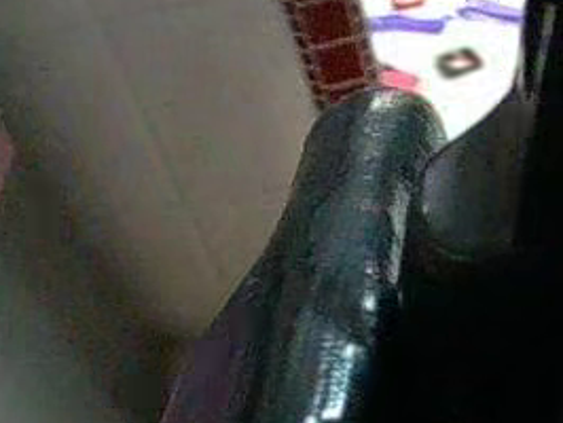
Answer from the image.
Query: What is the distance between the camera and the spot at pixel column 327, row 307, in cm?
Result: 6.3 cm
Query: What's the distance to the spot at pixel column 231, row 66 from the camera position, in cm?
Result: 89.2 cm
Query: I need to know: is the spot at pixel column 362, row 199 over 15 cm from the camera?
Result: no
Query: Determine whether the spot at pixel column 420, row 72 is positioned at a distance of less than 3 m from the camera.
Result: yes
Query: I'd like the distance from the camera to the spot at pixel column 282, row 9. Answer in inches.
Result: 33.4 in
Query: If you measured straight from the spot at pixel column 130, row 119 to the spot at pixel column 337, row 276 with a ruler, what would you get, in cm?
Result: 89.5 cm
